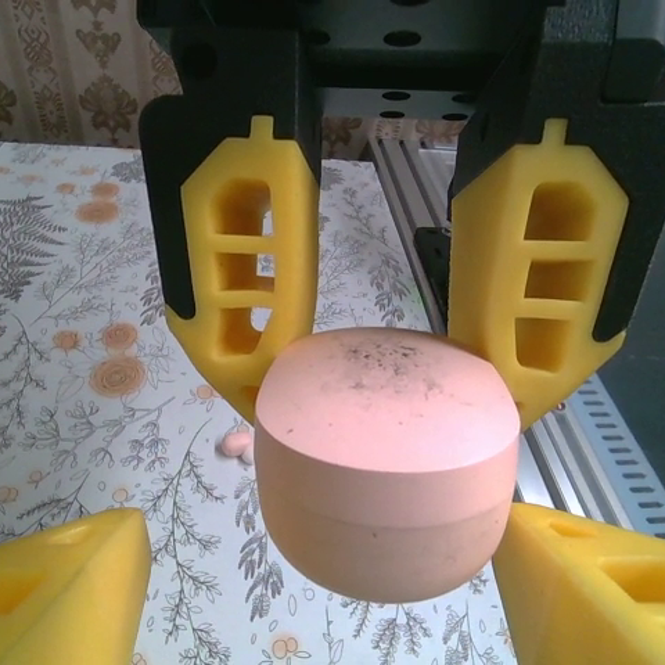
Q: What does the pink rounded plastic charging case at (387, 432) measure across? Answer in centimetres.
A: 3.8 centimetres.
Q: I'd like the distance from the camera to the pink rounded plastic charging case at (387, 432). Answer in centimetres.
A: 7.4 centimetres.
